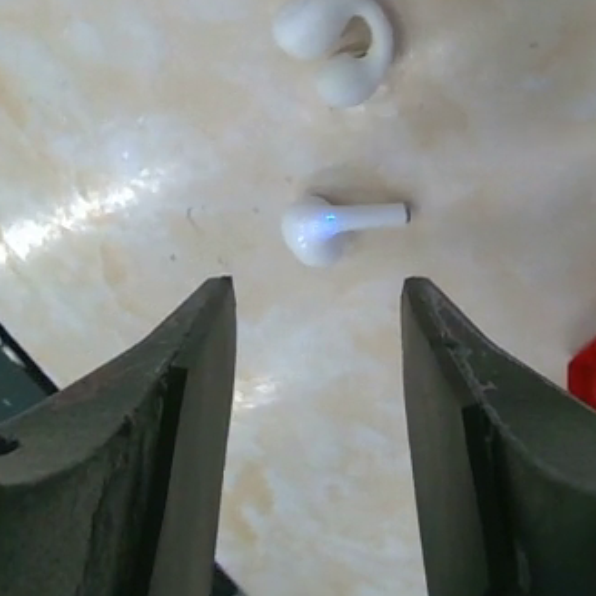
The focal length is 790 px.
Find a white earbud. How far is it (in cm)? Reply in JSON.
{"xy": [315, 17], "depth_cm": 16.6}
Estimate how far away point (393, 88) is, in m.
0.183
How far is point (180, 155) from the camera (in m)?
0.208
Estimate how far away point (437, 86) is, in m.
0.180
